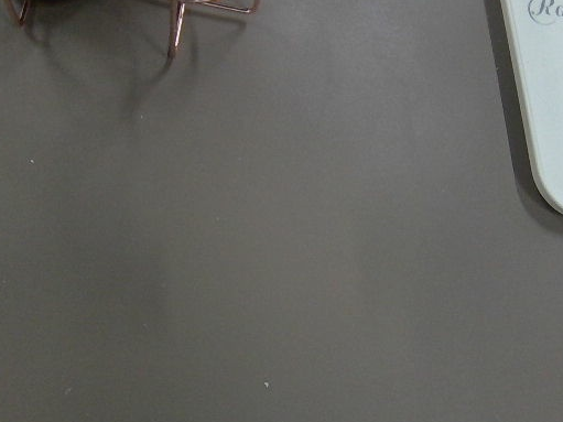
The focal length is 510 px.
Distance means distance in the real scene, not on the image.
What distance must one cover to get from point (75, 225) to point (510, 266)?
10.57 inches

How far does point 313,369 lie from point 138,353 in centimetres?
9.6

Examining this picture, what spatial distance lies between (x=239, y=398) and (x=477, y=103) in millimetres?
255

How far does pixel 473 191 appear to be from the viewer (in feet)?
1.119

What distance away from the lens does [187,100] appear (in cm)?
31.5

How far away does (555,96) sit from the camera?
0.377 metres

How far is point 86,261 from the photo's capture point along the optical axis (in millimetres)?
278

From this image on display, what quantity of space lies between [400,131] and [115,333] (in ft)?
0.708

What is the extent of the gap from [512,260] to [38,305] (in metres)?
0.286

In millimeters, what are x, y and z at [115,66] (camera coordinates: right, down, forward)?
(-100, -87, 311)

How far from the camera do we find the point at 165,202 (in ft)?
0.970

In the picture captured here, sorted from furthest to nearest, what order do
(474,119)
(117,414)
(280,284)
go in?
(474,119), (280,284), (117,414)

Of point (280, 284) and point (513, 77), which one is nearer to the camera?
point (280, 284)

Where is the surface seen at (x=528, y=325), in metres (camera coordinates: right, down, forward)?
(0.158, 0.073, 0.324)

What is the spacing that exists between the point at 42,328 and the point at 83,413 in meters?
0.048

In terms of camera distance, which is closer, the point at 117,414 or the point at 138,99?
the point at 117,414

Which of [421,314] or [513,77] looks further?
[513,77]

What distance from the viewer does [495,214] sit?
13.40 inches

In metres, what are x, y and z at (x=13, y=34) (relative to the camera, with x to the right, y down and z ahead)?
(-0.157, -0.103, 0.302)

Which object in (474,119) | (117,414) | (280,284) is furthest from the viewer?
(474,119)

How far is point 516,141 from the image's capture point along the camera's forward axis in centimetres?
36.0

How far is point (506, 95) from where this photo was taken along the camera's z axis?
0.369 metres

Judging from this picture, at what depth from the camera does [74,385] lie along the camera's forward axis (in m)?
0.261
